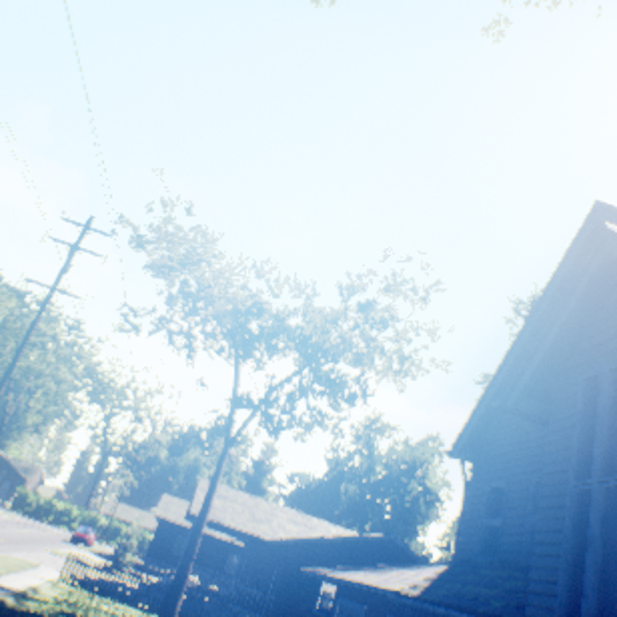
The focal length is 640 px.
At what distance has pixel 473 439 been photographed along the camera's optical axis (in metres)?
16.1

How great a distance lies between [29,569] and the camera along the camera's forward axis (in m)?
29.0

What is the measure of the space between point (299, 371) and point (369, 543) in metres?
11.4

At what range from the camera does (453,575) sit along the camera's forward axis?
13743mm

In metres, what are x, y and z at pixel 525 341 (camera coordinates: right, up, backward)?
(4.81, -0.63, -14.35)

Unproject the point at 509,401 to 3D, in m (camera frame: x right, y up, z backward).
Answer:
(3.41, -1.49, -11.08)

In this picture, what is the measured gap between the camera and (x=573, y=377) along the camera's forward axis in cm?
1034

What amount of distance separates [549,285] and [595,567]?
264 inches

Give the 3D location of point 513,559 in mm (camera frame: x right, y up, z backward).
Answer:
(3895, -4641, -12766)

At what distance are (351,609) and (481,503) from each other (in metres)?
8.99

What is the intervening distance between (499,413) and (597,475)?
21.2 ft

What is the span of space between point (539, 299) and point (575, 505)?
5655mm

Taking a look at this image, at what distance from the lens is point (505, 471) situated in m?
14.2

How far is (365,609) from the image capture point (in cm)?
2020

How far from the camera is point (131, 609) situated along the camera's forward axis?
1125 inches

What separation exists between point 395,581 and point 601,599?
24.3 ft

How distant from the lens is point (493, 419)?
15.6m

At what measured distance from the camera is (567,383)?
10.5m
